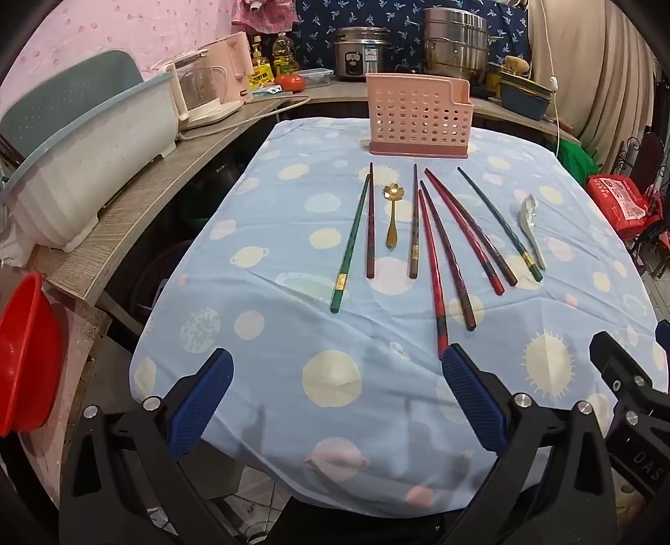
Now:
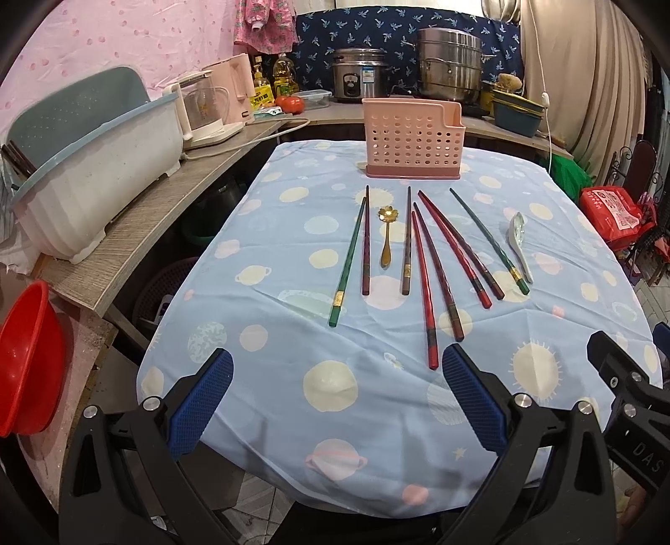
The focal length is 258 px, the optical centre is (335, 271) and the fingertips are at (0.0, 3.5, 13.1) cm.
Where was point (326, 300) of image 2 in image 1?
[328, 283]
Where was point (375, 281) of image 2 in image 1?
[381, 263]
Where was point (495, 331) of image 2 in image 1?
[508, 320]
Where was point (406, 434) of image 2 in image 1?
[412, 433]
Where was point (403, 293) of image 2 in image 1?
[411, 276]
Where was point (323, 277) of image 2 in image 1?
[324, 259]
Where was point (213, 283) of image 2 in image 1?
[208, 266]
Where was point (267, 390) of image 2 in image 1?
[264, 383]
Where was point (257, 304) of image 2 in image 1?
[253, 288]
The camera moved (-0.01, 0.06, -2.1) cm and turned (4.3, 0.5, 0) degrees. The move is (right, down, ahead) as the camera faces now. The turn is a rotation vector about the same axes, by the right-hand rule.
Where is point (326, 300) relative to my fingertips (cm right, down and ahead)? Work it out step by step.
In image 1: (328, 283)
Lens distortion: small
Without the rotation = (328, 283) rotated by (-4.3, -0.5, 0) degrees = (326, 303)
Shift in y = 303 − 300 = 3 px, too small to triangulate
Depth ≈ 26.5 cm
Right of the camera = (x − centre x) × depth / focal length = (326 − 335) × 26.5 / 258 = -0.9 cm
Down from the camera = (y − centre y) × depth / focal length = (300 − 271) × 26.5 / 258 = 3.0 cm
From the fingertips = (right, down, depth) − fingertips = (-0.9, 3.0, 26.5) − (0.0, 3.5, 13.1) = (-0.9, -0.5, 13.4) cm
Would closing now pinch that exact spot? no
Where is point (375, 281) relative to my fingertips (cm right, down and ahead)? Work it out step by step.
In image 1: (381, 263)
Lens distortion: small
Without the rotation = (381, 263) rotated by (-4.3, -0.5, 0) degrees = (379, 282)
Shift in x = 379 − 375 = 4 px, too small to triangulate
Depth ≈ 27.8 cm
Right of the camera = (x − centre x) × depth / focal length = (375 − 335) × 27.8 / 258 = 4.3 cm
Down from the camera = (y − centre y) × depth / focal length = (281 − 271) × 27.8 / 258 = 1.1 cm
From the fingertips = (right, down, depth) − fingertips = (4.3, 1.1, 27.8) − (0.0, 3.5, 13.1) = (4.3, -2.4, 14.7) cm
Would closing now pinch that exact spot? no
